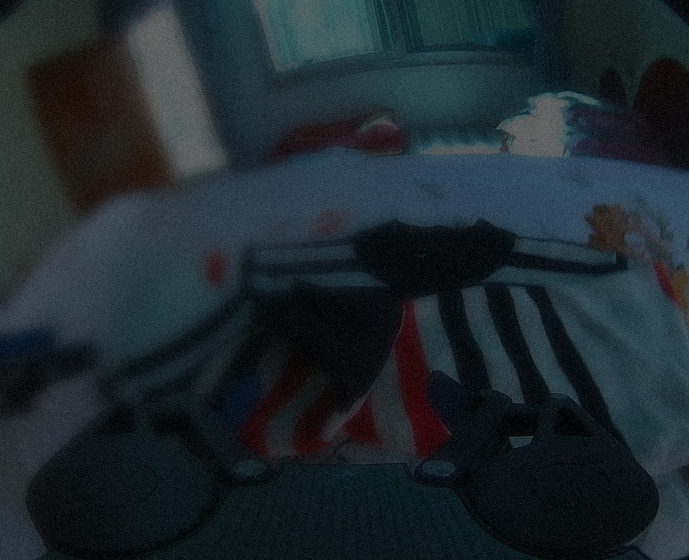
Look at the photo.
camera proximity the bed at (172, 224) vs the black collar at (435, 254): the black collar
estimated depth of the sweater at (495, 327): 20 centimeters
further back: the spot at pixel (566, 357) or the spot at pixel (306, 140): the spot at pixel (306, 140)
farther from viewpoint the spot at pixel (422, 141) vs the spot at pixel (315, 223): the spot at pixel (422, 141)
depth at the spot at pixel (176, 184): 237 centimeters
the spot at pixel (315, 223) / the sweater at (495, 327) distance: 25 centimeters
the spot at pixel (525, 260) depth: 25 centimeters
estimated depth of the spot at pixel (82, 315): 35 centimeters
